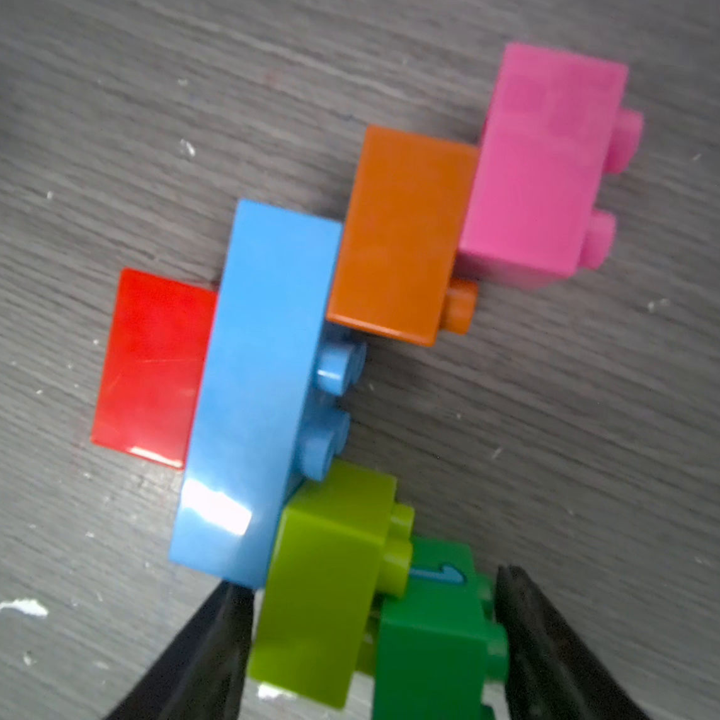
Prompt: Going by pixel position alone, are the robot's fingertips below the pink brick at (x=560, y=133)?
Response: Yes.

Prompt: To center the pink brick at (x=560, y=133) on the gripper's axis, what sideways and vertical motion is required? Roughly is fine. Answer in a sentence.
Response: It's 3 centimetres to the right and 9 centimetres up.

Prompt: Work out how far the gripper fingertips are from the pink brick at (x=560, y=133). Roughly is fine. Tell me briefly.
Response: 9 centimetres, roughly.

